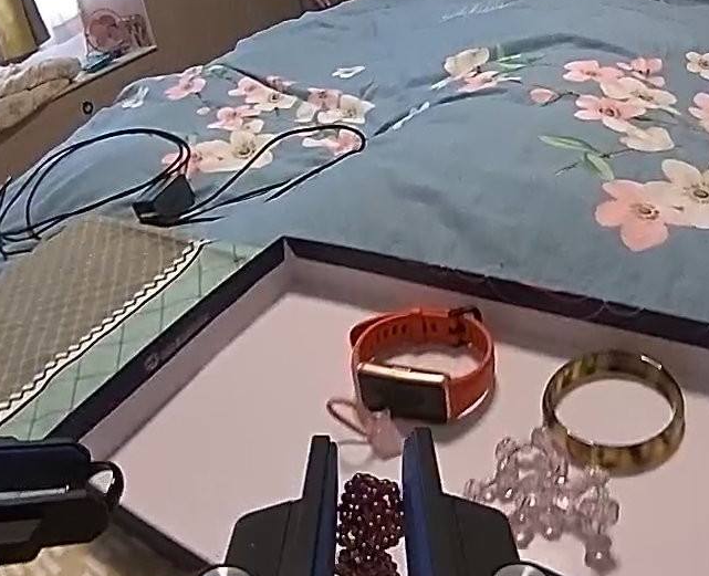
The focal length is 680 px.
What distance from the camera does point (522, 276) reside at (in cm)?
50.4

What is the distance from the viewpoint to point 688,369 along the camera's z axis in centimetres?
27.6

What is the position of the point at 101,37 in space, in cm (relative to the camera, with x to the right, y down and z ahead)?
(-100.2, -99.0, 242.5)

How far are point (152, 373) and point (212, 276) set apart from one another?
0.374ft

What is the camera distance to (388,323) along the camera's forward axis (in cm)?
33.1

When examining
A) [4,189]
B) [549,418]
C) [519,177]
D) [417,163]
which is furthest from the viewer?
[4,189]

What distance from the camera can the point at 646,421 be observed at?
26.8 cm

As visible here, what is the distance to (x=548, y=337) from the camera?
314mm

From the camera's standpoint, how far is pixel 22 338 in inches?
16.37

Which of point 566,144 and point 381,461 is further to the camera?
point 566,144

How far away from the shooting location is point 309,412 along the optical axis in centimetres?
31.4

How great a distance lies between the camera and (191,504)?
0.28 m

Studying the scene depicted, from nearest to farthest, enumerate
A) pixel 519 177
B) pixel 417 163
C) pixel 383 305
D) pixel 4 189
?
pixel 383 305, pixel 519 177, pixel 417 163, pixel 4 189

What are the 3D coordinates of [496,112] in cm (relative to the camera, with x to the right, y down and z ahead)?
(14.3, -17.8, 66.4)

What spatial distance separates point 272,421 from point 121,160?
0.68m

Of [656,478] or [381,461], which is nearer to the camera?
[656,478]

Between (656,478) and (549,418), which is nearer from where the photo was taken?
(656,478)

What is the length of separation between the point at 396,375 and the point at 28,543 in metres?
0.17

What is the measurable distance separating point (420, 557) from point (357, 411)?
0.719 feet

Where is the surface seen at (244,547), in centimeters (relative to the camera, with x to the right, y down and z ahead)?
(-1.6, 3.7, 9.1)

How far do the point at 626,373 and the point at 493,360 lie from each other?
0.06 m

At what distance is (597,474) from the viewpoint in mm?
250

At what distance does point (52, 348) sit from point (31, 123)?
198.0 cm
